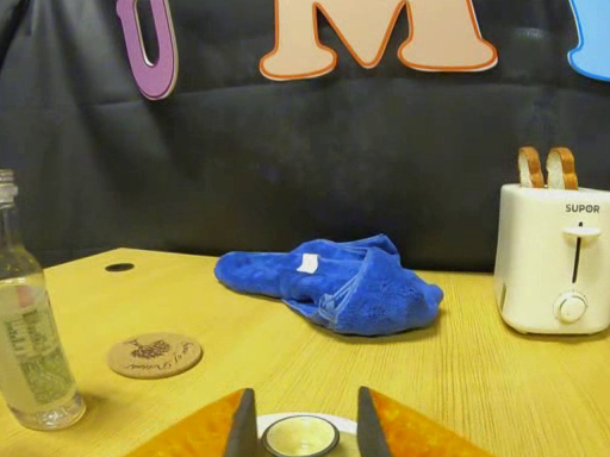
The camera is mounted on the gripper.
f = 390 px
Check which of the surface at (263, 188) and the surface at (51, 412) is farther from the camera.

The surface at (263, 188).

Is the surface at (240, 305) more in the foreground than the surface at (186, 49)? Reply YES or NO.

YES.

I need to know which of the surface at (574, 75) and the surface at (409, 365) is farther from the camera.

The surface at (574, 75).

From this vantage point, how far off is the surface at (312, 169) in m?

About 0.633 metres.

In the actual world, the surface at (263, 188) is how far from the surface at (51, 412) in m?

About 0.536 metres.

